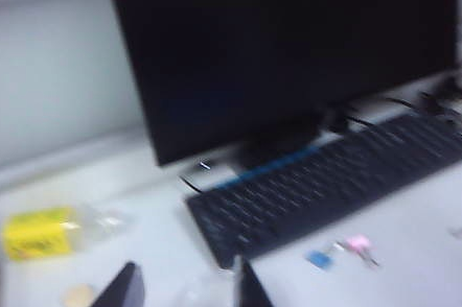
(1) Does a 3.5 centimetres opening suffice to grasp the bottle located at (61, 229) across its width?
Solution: Nope
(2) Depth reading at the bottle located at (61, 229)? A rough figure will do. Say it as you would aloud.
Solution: Sixty-five centimetres
